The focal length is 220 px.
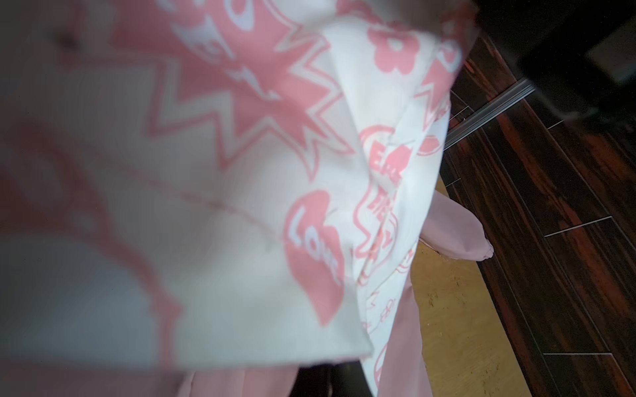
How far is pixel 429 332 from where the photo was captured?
14.37 inches

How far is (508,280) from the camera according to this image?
576mm

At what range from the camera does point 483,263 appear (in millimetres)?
626

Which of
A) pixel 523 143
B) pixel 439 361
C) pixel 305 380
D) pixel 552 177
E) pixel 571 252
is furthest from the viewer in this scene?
pixel 523 143

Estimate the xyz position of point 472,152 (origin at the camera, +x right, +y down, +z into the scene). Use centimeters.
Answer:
(44.7, -14.6, 69.1)

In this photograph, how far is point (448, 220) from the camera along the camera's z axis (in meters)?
0.457

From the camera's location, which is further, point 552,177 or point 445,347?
point 552,177

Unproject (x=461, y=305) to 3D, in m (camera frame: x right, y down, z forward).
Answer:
(0.274, 0.197, 0.460)

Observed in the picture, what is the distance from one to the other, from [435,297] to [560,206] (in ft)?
1.274

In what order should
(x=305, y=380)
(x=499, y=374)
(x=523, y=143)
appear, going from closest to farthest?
(x=305, y=380) → (x=499, y=374) → (x=523, y=143)

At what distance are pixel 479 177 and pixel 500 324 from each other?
1.205 ft

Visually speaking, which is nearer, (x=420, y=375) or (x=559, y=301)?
(x=420, y=375)

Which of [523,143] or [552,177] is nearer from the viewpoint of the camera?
[552,177]

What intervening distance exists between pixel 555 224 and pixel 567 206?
0.045 m

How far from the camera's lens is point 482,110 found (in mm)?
661

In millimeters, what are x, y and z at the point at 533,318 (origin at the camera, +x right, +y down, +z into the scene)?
(487, 257, 529)

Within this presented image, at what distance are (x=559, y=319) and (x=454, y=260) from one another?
0.251m

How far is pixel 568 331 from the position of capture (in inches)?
19.00

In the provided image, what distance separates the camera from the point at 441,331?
0.386 metres

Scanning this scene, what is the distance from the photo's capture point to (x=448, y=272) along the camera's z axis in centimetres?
48.2

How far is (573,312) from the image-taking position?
18.88 inches

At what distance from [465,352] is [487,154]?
0.514 m

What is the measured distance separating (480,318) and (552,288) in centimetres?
19.5
